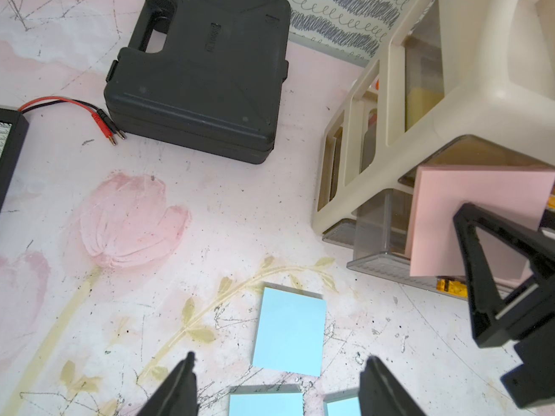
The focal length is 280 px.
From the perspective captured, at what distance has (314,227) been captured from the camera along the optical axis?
0.363 m

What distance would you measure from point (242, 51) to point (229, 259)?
239mm

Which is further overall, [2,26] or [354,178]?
[2,26]

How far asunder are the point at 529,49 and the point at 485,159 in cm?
9.5

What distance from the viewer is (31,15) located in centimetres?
36.9

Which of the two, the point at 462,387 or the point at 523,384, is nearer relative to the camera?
the point at 523,384

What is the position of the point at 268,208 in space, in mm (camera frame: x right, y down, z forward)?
(-12, 1, 367)

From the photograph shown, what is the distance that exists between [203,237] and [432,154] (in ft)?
0.811

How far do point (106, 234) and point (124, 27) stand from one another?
278 mm

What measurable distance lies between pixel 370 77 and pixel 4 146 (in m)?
0.386

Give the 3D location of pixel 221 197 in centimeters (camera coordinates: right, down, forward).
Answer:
(-7.0, -1.2, 35.6)

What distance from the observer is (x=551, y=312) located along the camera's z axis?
127mm

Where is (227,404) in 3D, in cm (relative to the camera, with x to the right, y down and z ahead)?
(-5.1, 18.8, 28.6)

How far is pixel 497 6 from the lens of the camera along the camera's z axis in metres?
0.154

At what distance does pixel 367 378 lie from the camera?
3.42 inches

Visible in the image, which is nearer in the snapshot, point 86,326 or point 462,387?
point 86,326

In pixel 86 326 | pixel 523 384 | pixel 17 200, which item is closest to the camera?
pixel 523 384

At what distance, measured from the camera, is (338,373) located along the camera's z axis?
323 millimetres

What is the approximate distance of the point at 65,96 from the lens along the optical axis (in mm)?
346

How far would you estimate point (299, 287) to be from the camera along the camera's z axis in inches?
13.54

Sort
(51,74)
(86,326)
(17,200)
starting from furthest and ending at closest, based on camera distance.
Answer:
(51,74)
(17,200)
(86,326)

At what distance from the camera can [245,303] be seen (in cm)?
32.2

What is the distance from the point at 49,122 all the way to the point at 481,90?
41.3cm
